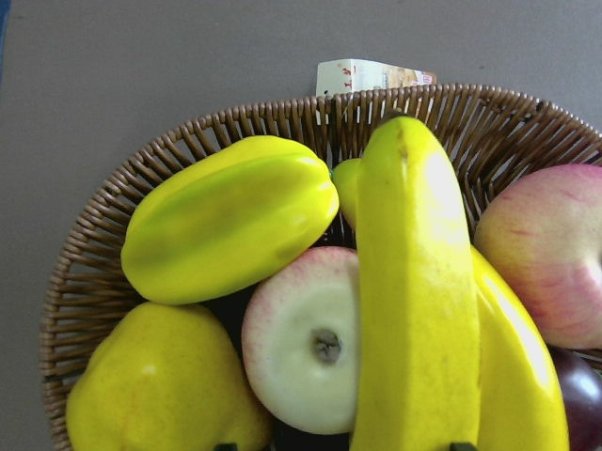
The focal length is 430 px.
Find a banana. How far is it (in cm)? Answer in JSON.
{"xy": [419, 394], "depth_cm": 13.6}
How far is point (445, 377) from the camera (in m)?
0.137
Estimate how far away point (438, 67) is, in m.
0.265
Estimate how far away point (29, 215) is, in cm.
24.6
